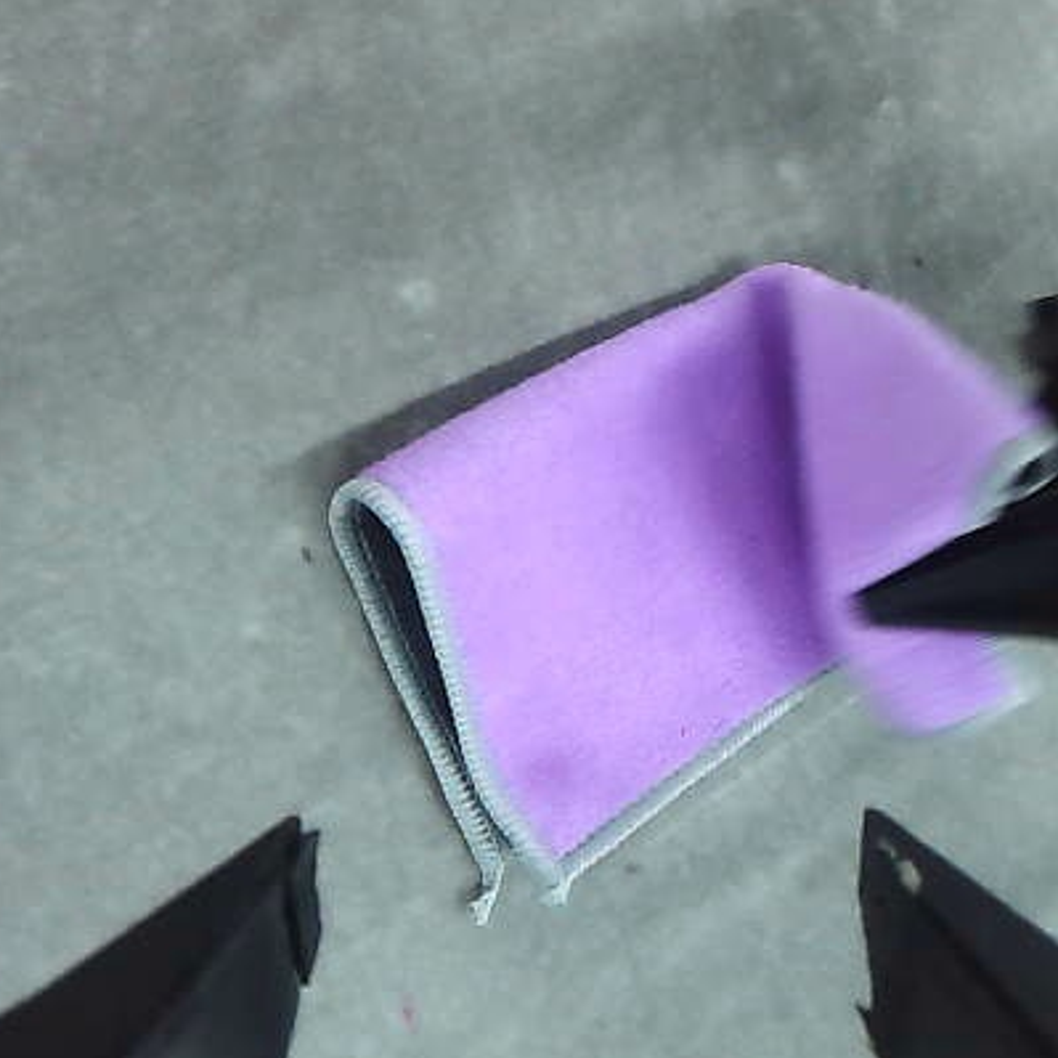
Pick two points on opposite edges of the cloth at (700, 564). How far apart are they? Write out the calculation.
Real span ≈ 16.1 cm
Endpoints: (403, 694), (1038, 418)
Span in pixels = sqrt((1038 - 403)^2 + (694 - 418)^2) = 692 px
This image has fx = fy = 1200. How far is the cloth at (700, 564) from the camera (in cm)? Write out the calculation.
Distance = focal length * real span / span in pixels = 1200 * 16.1 / 692 = 27.9 cm
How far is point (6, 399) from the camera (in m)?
0.25
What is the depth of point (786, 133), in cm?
35.9
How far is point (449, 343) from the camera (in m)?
0.30
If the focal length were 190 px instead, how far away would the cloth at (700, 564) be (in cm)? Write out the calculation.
Distance = focal length * real span / span in pixels = 190 * 16.1 / 692 = 4.4 cm
